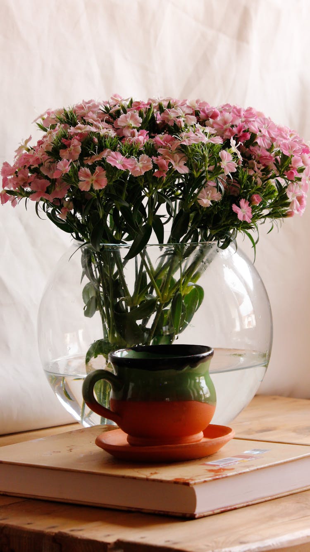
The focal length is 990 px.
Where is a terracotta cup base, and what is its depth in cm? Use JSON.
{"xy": [164, 440], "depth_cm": 77.6}
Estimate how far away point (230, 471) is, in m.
0.731
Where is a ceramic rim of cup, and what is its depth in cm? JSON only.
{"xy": [161, 356], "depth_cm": 82.6}
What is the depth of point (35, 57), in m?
1.120
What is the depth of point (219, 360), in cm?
88.9
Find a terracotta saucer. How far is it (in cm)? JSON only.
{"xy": [165, 451], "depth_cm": 76.1}
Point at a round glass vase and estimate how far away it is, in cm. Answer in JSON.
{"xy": [155, 316], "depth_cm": 87.7}
